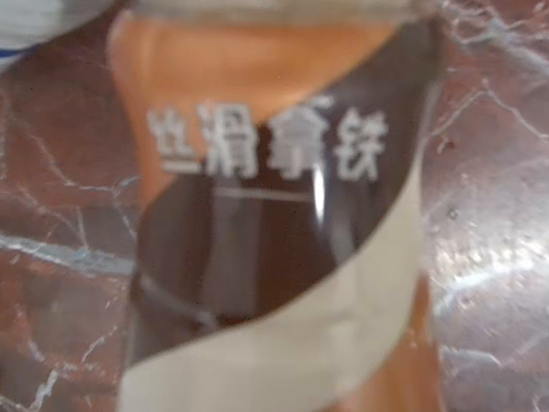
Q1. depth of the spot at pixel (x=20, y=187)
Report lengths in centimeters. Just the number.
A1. 15.6

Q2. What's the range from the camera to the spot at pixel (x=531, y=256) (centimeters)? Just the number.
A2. 12.7

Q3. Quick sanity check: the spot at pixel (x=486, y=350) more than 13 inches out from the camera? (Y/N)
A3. N

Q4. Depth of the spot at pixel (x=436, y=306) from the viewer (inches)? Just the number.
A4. 5.5

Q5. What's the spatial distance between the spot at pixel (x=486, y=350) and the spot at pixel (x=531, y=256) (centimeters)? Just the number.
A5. 3.1

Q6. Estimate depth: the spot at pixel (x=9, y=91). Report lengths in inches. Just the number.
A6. 5.6

